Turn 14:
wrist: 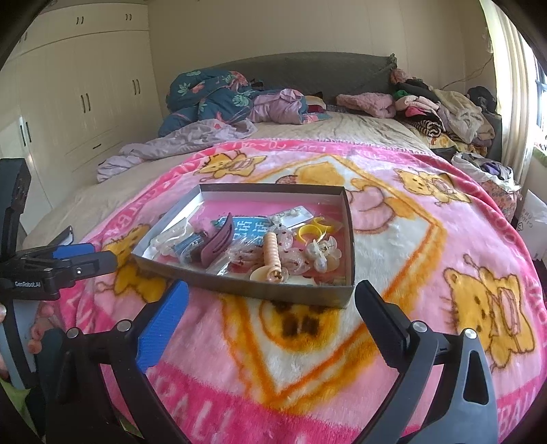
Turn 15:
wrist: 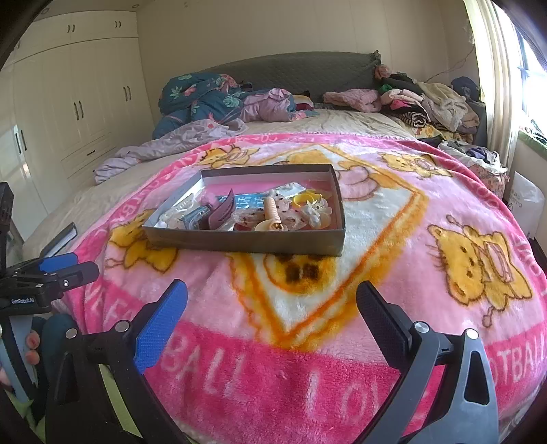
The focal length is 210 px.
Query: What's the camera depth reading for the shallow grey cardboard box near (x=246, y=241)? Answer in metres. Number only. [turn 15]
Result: 0.263
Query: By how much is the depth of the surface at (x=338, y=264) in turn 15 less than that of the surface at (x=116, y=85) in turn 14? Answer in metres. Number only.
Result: 1.271
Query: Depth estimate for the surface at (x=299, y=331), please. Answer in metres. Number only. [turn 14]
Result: 0.203
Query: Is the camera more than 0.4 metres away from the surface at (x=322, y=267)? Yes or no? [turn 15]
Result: No
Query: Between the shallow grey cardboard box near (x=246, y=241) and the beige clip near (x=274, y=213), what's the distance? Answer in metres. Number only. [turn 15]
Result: 0.052
